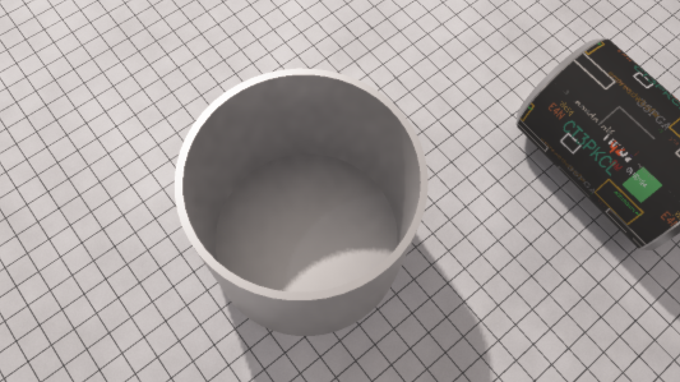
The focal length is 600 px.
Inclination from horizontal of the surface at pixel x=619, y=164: 52°
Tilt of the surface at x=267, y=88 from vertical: 0°
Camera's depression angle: 67°
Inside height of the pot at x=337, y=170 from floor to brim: 0.089 meters
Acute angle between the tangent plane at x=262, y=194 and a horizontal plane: 0°
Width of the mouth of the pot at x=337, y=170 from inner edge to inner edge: 0.111 meters
